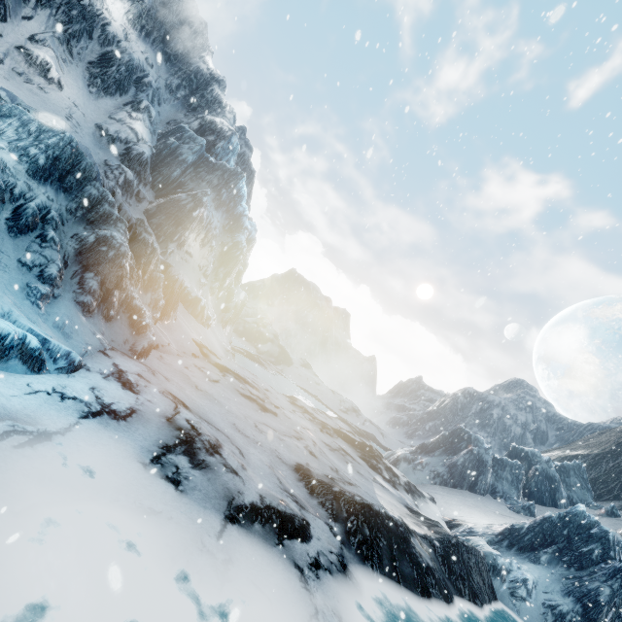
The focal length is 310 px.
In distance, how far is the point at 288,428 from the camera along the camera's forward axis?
16672 millimetres

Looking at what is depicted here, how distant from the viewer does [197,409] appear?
34.6ft

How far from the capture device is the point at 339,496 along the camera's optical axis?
10352 millimetres

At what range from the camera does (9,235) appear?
27.3 ft

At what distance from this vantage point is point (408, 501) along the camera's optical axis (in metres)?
19.0

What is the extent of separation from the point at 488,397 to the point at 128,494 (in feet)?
282

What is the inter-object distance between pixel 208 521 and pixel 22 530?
298cm

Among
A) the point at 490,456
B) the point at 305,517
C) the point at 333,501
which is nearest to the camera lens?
the point at 305,517

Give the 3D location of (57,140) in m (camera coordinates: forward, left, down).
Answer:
(10.22, 8.32, -5.60)

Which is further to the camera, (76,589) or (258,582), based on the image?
(258,582)

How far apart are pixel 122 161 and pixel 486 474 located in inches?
1550

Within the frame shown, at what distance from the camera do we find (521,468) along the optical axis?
31.1 metres

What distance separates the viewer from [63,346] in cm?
746

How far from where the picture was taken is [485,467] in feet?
95.5

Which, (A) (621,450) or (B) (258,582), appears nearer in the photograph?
(B) (258,582)

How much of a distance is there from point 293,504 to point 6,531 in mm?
6226

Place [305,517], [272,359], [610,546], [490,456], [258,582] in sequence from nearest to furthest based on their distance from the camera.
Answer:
[258,582], [305,517], [610,546], [490,456], [272,359]

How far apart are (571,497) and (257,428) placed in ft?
116

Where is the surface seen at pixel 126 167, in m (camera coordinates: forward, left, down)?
(21.38, 12.66, -9.85)

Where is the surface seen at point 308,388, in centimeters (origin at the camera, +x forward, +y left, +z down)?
(5431, 42, 1349)

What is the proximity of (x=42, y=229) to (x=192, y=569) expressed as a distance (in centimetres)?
989

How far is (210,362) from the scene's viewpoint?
1814cm
